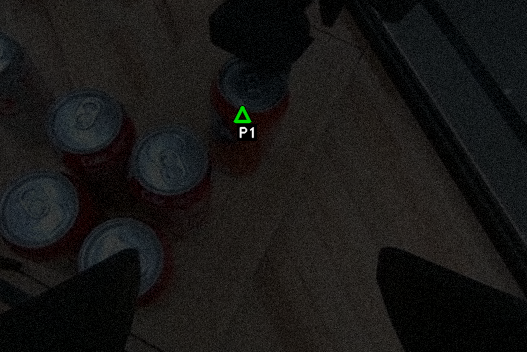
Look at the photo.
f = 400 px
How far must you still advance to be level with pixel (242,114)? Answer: 20.6cm
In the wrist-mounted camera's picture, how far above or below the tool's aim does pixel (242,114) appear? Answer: 0.7cm up
